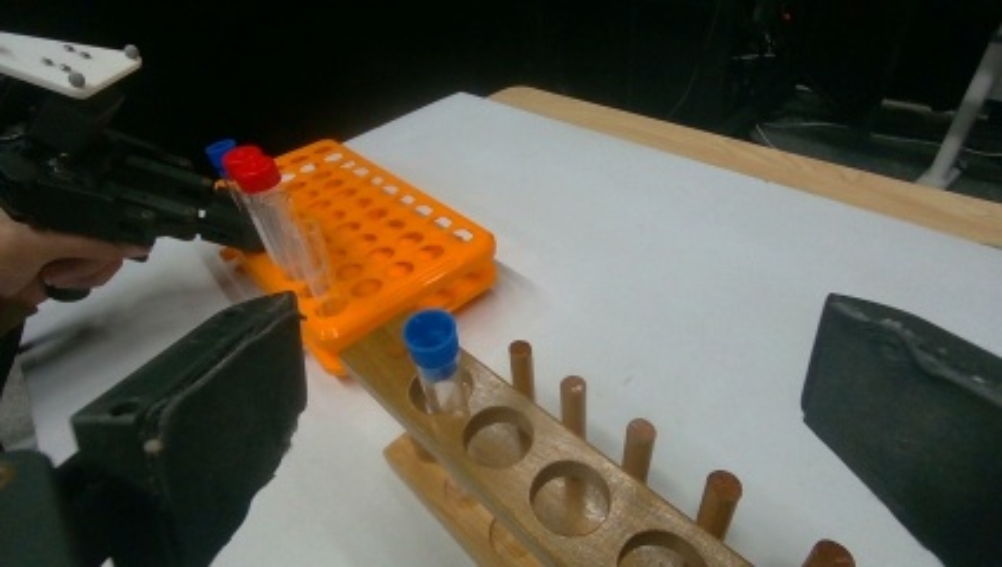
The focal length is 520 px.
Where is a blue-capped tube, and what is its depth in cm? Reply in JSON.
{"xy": [428, 327], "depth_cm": 16.0}
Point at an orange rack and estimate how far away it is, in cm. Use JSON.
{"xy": [407, 251], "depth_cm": 31.8}
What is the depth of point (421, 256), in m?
0.317
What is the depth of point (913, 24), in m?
1.292
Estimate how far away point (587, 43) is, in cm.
154.7
